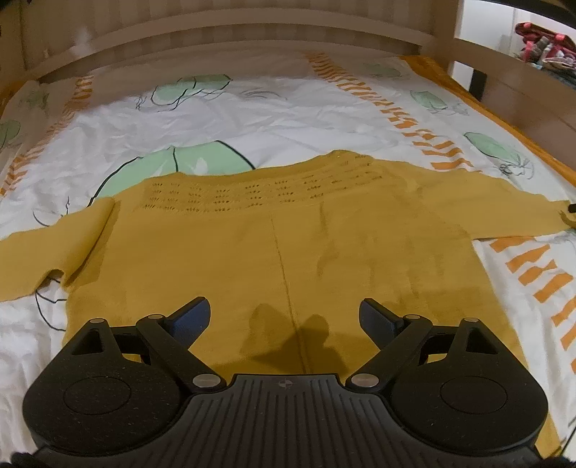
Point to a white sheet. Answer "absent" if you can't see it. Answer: <270, 119>
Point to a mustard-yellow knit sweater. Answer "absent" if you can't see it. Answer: <288, 245>
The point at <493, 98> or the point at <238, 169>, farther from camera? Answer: the point at <493, 98>
